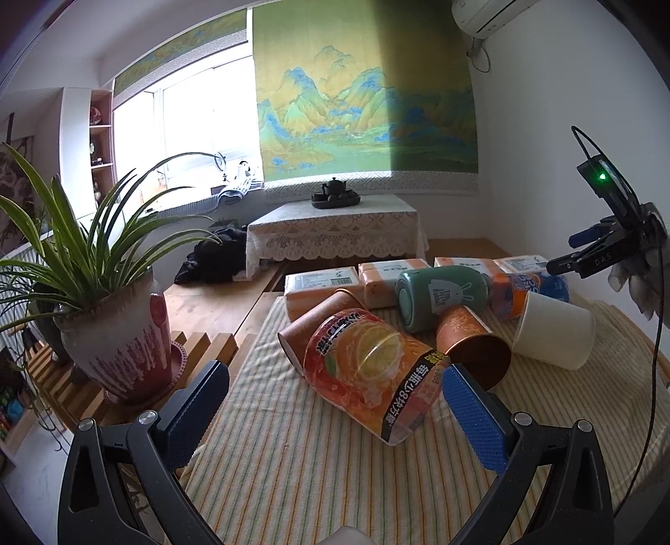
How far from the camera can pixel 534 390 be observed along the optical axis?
191 mm

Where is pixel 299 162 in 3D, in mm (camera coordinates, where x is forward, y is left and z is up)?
(1553, 241, 804)

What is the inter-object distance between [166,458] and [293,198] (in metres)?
1.710

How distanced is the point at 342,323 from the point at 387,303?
0.173 metres

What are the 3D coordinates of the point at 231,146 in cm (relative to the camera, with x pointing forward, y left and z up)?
(211.0, 102.6, 135.5)

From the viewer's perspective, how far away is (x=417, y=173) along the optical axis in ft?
5.013

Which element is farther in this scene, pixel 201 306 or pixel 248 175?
pixel 248 175

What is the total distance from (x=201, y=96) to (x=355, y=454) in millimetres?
3005

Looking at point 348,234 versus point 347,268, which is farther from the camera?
point 348,234

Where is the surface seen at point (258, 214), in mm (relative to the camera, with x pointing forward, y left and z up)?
(1690, 540, 491)

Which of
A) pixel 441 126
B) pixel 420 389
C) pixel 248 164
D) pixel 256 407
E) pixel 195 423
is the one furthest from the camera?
pixel 248 164

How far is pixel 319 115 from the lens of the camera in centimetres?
139.8

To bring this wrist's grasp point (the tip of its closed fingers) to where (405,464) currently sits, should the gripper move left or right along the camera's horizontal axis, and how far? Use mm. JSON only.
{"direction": "right", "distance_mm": 54}

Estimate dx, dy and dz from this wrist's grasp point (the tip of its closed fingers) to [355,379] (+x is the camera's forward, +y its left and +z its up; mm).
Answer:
(39, -13, -30)

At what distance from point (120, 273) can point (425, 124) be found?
1.751m

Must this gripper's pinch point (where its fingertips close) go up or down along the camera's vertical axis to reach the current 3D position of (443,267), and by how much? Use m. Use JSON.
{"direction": "up", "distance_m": 0.057}

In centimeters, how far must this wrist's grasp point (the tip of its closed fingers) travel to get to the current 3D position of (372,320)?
7.8

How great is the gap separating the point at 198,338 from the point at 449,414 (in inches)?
14.92

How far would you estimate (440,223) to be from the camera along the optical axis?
5.454ft

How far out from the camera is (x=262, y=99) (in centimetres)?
135.5

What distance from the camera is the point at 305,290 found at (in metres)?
0.346

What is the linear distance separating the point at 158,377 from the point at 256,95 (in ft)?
5.909

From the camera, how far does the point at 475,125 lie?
4.323 ft

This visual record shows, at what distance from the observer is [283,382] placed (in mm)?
256

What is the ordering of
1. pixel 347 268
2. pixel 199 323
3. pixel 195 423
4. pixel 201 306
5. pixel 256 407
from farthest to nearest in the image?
pixel 201 306 → pixel 199 323 → pixel 347 268 → pixel 256 407 → pixel 195 423

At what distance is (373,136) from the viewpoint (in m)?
1.441

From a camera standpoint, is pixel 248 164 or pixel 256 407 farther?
pixel 248 164
